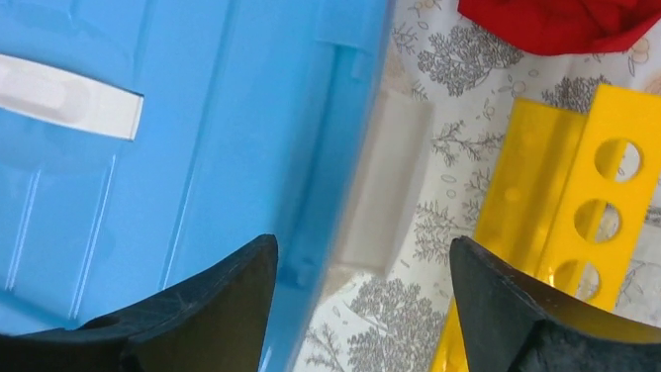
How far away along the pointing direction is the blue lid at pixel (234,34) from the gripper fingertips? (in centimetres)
approximately 7.4 centimetres

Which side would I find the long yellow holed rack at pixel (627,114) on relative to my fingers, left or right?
right

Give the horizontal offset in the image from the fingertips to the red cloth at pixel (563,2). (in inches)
right 5.2 inches

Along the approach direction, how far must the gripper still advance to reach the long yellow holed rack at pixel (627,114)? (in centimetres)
approximately 8.2 centimetres

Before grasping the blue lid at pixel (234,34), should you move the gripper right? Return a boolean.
false

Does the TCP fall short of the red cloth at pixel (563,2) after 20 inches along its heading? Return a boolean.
false

